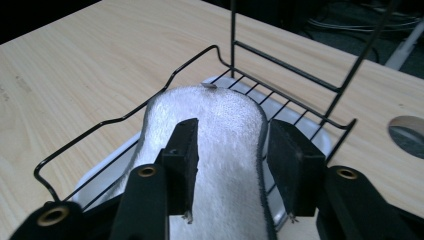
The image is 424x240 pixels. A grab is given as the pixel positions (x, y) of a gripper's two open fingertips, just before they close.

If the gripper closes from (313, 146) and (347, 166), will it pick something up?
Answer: Yes

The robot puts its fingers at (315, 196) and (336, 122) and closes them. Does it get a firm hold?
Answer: Yes

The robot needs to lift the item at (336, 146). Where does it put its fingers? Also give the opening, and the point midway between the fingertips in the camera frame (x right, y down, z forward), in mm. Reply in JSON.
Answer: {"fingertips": [[314, 147], [346, 166]], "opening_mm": 26, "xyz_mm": [93, 29, 171]}

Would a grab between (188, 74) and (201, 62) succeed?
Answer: No

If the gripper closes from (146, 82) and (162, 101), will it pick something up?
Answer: No

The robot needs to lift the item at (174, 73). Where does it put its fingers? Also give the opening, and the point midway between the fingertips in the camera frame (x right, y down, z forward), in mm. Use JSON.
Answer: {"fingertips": [[175, 65], [197, 83]], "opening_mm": 48, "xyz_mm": [-32, -57, 274]}

